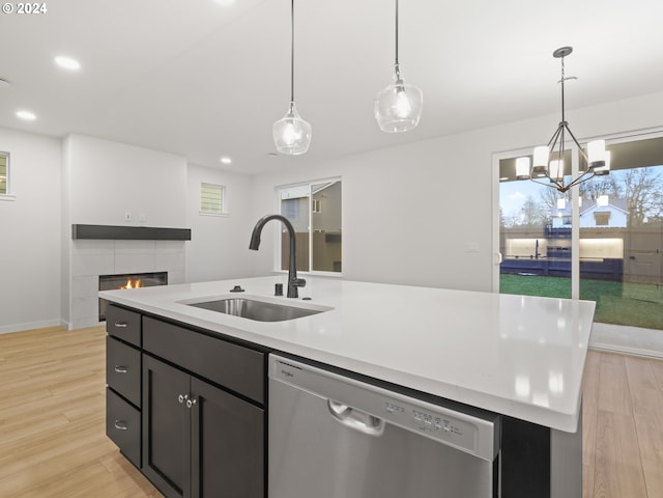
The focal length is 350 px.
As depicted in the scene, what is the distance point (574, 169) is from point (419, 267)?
2.07 meters

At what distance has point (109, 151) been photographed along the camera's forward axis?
482 cm

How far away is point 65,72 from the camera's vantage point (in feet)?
9.59

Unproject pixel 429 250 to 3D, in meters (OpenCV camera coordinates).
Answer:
(1.32, 0.02, 4.68)

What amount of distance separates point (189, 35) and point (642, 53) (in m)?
3.37

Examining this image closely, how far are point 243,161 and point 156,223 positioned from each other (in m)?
1.76

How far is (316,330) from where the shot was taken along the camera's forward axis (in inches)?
39.7

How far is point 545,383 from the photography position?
635 mm

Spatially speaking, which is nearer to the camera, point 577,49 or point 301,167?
point 577,49

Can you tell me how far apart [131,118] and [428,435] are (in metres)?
4.57

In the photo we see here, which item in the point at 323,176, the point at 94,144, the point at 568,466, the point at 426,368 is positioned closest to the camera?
the point at 426,368

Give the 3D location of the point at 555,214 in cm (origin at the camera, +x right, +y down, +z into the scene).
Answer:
(257, -40, 397)

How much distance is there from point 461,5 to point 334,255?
428 centimetres

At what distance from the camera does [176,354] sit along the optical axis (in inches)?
51.1

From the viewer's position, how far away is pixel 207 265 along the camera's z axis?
20.9 ft

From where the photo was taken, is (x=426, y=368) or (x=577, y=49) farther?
(x=577, y=49)

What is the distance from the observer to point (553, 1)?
207 centimetres

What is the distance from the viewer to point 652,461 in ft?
5.88

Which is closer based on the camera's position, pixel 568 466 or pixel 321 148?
pixel 568 466

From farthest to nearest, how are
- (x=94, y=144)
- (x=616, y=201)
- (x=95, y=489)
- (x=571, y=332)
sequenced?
(x=94, y=144), (x=616, y=201), (x=95, y=489), (x=571, y=332)

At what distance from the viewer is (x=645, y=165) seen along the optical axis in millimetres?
3531

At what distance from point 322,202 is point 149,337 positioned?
4.93 metres

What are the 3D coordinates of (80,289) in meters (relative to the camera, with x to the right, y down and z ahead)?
(-3.27, 0.53, 4.52)
